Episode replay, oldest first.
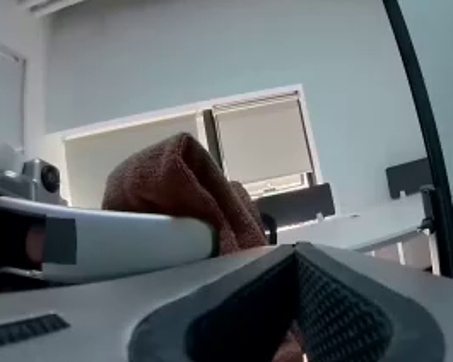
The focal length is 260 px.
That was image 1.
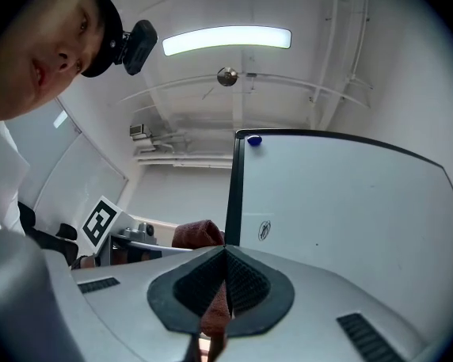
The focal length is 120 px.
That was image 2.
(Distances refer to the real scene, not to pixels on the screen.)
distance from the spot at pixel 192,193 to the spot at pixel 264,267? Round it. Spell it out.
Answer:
two hundred five centimetres
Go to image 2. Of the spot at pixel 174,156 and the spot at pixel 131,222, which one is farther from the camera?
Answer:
the spot at pixel 174,156
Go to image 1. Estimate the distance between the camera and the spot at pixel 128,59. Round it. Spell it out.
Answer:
two hundred one centimetres
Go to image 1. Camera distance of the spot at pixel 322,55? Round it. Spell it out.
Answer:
one hundred seventy-eight centimetres
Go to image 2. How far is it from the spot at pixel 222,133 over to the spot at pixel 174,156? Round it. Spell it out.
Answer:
one hundred one centimetres
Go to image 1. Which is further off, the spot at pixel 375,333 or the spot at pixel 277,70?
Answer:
the spot at pixel 277,70
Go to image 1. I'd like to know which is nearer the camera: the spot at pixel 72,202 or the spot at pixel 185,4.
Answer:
the spot at pixel 185,4
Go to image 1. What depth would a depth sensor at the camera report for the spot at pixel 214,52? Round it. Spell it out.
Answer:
one hundred ninety-one centimetres
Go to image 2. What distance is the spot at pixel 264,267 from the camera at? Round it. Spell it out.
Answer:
seven centimetres
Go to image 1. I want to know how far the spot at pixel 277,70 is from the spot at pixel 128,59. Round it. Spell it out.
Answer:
one hundred twenty-five centimetres
